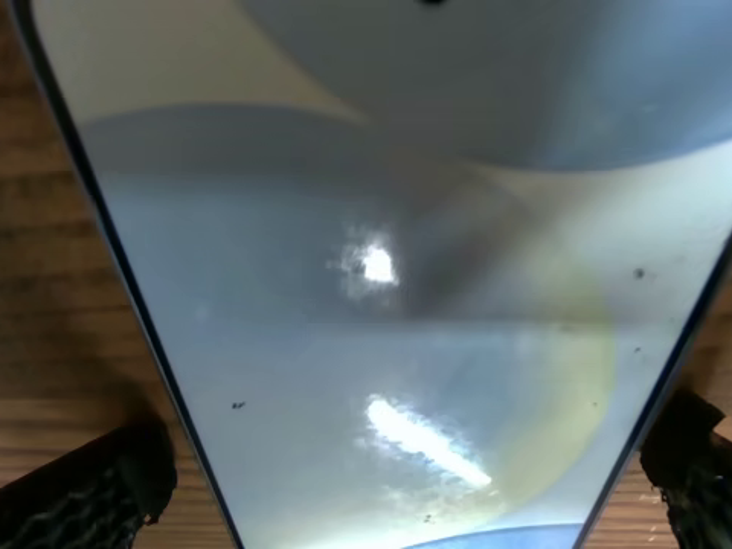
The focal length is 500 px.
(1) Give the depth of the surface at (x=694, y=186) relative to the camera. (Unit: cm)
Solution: 5.9 centimetres
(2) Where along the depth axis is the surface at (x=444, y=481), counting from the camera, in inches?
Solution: 3.7 inches
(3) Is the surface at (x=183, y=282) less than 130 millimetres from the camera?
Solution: yes
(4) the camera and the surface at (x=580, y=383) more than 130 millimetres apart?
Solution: no
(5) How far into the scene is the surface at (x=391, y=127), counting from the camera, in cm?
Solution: 5.6 centimetres
